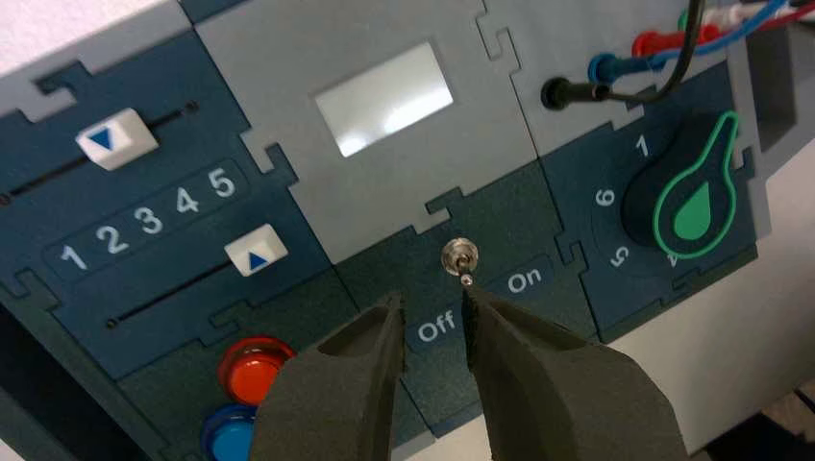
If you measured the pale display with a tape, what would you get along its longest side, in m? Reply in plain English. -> The longest side of the pale display is approximately 0.049 m.
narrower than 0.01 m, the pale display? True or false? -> false
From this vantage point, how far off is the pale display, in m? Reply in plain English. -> The pale display has a depth from the camera of 0.159 m.
